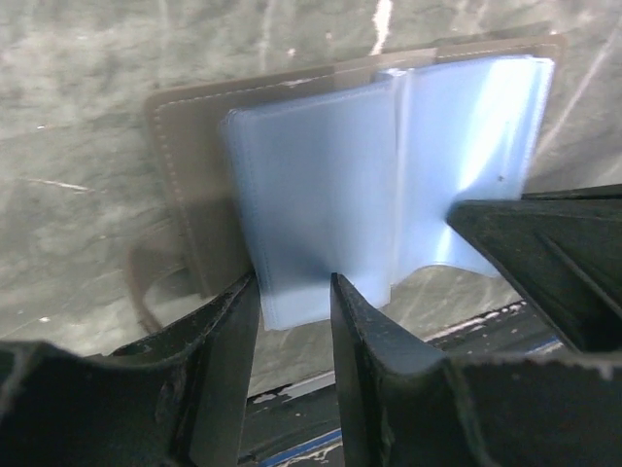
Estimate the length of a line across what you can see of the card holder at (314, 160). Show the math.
Real span ≈ 6.0 cm
Opposite edges: (241, 223), (395, 193)
Span in pixels = sqrt((395 - 241)^2 + (223 - 193)^2) = 157 px
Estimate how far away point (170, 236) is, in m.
0.13
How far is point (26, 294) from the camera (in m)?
0.12
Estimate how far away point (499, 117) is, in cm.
14.9
